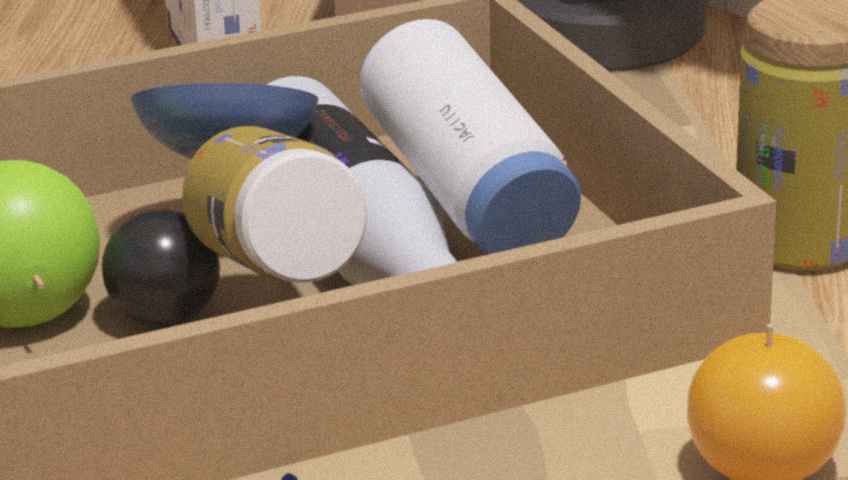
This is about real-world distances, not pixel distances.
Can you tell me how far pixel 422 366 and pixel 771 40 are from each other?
0.242 meters

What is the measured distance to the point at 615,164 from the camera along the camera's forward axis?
1204 millimetres

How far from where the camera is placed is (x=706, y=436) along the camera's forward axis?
986 millimetres

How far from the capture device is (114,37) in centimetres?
146.9

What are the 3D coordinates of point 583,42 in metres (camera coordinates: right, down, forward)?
(0.094, -0.117, 1.391)

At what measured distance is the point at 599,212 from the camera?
123.1cm

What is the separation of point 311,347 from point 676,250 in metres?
0.178

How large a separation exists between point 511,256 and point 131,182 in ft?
1.007

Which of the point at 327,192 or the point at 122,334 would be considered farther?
the point at 122,334

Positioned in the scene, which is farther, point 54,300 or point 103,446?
point 54,300

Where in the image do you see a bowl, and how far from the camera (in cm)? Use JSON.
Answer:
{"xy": [219, 111], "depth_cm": 113.3}

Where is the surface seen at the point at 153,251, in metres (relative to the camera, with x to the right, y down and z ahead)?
(-0.127, 0.005, 1.102)

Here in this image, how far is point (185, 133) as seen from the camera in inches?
45.06

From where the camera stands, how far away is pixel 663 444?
1037 millimetres

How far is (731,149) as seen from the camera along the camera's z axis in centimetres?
130.3

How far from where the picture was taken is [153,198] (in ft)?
4.131

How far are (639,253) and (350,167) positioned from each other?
16.7cm
